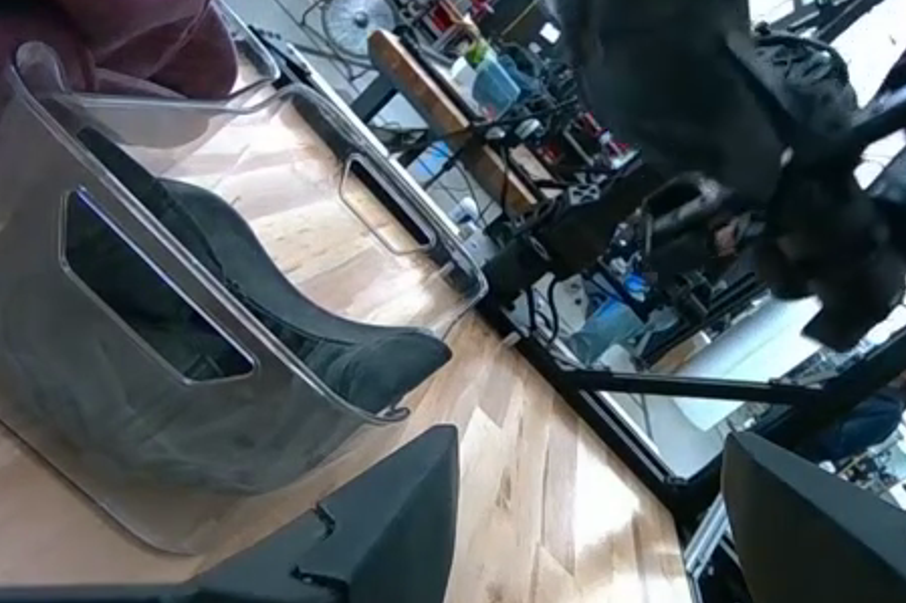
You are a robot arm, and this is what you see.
(1) Straight-line distance, gripper fingertips to the dark hat near column 293, row 327 (centimetres)?
Solution: About 31.9 centimetres straight-line.
